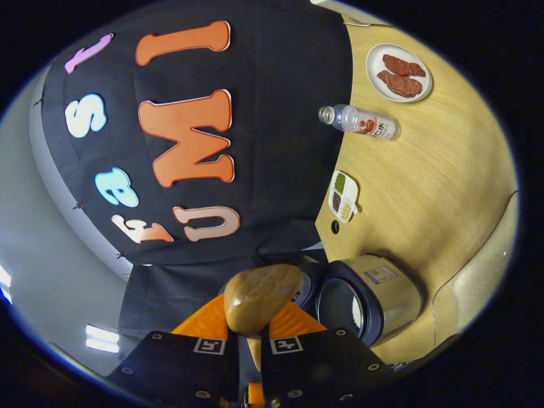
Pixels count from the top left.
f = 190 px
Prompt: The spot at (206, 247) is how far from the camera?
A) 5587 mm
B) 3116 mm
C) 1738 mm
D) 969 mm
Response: D

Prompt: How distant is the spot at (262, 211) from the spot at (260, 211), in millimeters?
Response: 5 mm

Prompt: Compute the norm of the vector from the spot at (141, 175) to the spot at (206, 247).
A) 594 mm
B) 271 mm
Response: A

